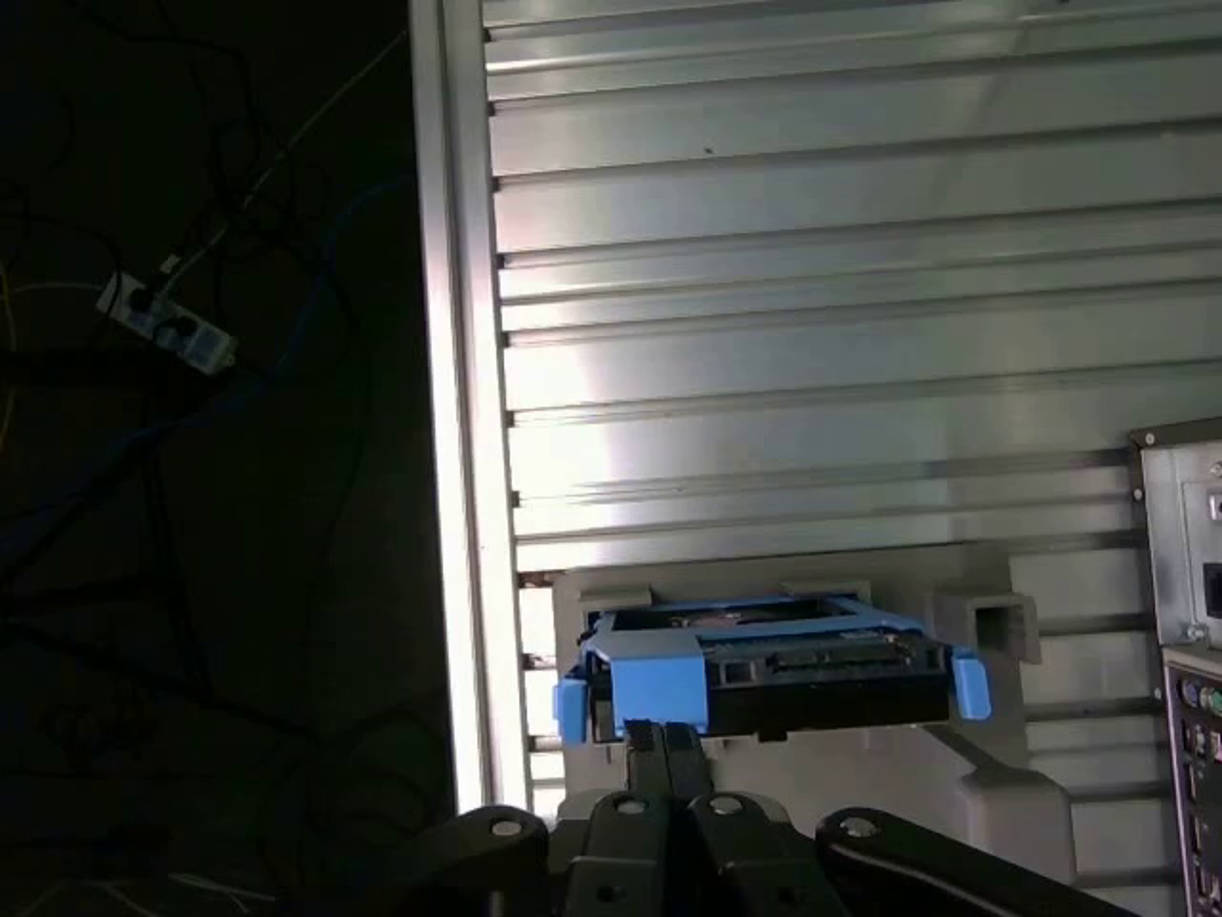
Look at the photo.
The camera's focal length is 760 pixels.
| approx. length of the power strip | 250 mm |
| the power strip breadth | 76 mm |
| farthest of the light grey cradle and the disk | The light grey cradle |
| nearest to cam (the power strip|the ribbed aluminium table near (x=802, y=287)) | The ribbed aluminium table |
